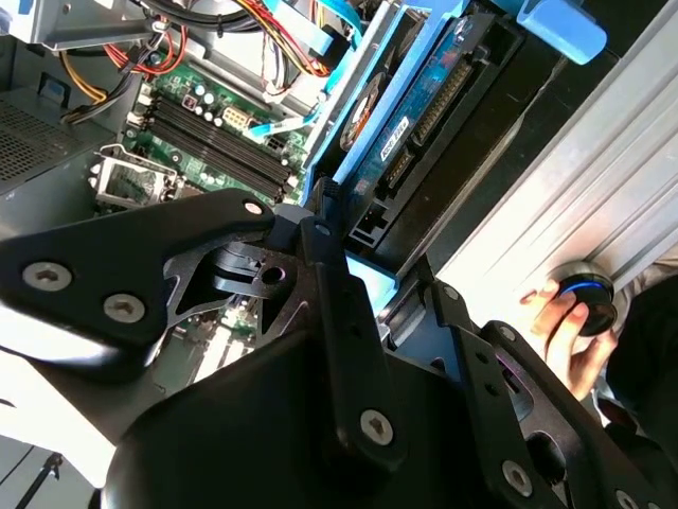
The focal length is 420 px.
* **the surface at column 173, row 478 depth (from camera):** 2 inches
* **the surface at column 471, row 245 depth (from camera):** 17 inches
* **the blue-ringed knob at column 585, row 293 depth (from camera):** 17 inches
